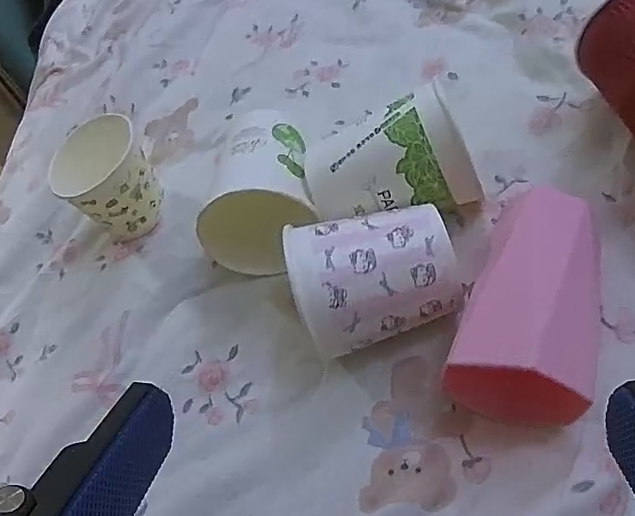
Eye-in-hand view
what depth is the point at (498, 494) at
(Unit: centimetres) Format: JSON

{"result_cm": 20.2}

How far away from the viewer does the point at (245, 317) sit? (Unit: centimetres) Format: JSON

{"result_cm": 30.5}

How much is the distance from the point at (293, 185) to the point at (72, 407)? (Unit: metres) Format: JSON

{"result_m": 0.204}

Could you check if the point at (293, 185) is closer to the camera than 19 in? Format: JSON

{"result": true}

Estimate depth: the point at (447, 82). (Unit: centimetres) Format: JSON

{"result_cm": 34.1}

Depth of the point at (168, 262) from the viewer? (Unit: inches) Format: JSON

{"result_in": 13.5}

